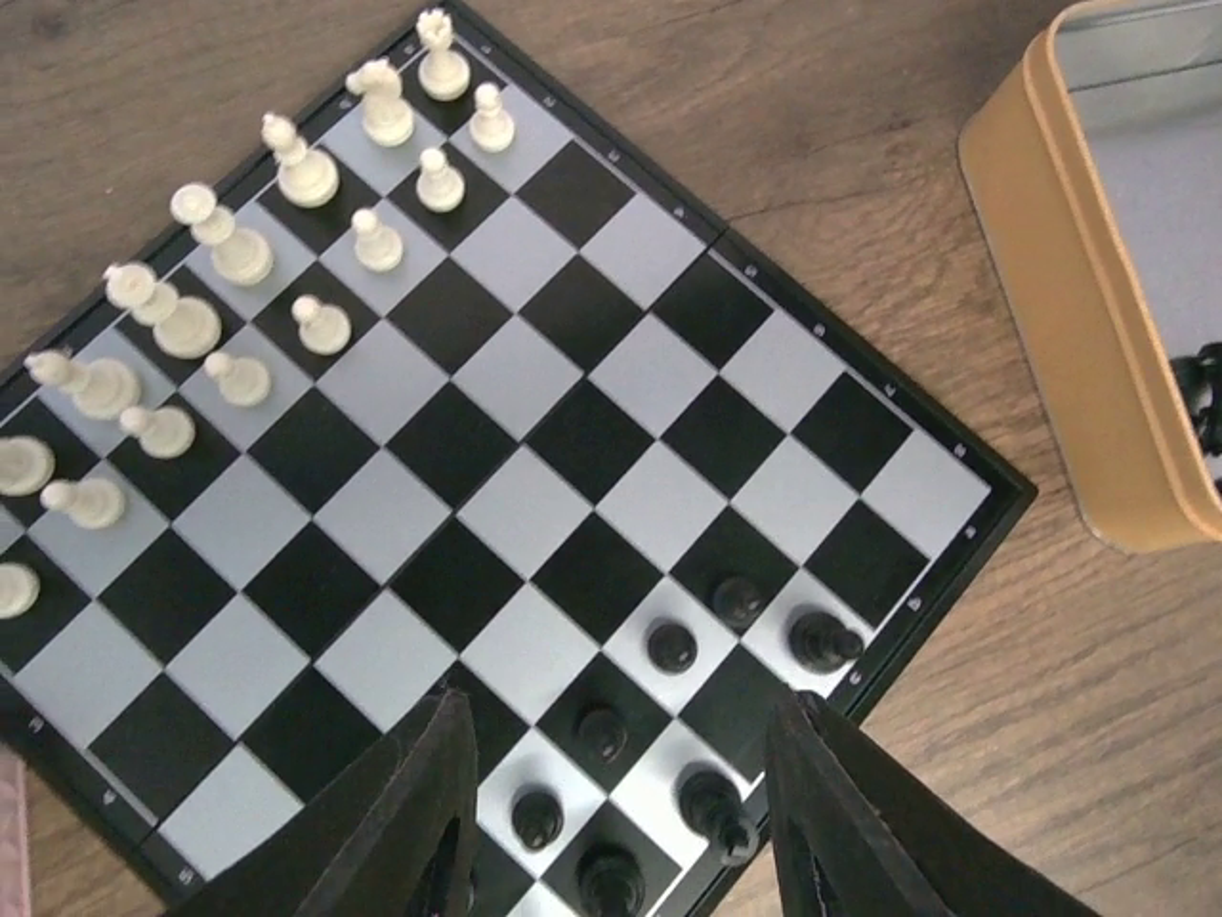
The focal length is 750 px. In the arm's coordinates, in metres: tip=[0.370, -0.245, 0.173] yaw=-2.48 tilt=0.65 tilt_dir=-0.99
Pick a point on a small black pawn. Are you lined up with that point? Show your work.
Small black pawn: at (673, 644)
Spot straight below the gripper: (596, 670)
Gap right in the image ~ 0.024 m
Gap up in the image ~ 0.008 m
Image right, in the arm's axes = (cos(yaw), sin(yaw)) = (cos(-2.48), sin(-2.48)) = (-0.789, -0.614)
Image up, in the arm's axes = (-sin(yaw), cos(yaw)) = (0.614, -0.789)
Move = gap right * image right + gap up * image up = 0.024 * (-0.789, -0.614) + 0.008 * (0.614, -0.789) = (-0.014, -0.021) m
Target = tip + move = (0.370, -0.245) + (-0.014, -0.021) = (0.356, -0.266) m
Length of the move = sqrt((-0.014)**2 + (-0.021)**2) = 0.025 m
Lined up (within 0.02 m)? 0.025 >= 0.02, so no
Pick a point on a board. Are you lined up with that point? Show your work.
Board: at (587, 411)
Spot straight below the gripper: (596, 670)
Gap right in the image ~ -0.003 m
Gap up in the image ~ 0.084 m
Image right, in the arm's axes = (cos(yaw), sin(yaw)) = (cos(-2.48), sin(-2.48)) = (-0.789, -0.614)
Image up, in the arm's axes = (-sin(yaw), cos(yaw)) = (0.614, -0.789)
Move = gap right * image right + gap up * image up = -0.003 * (-0.789, -0.614) + 0.084 * (0.614, -0.789) = (0.054, -0.064) m
Target = tip + move = (0.370, -0.245) + (0.054, -0.064) = (0.424, -0.309) m
Length of the move = sqrt(0.054**2 + (-0.064)**2) = 0.084 m
Lined up (within 0.02 m)? 0.084 >= 0.02, so no
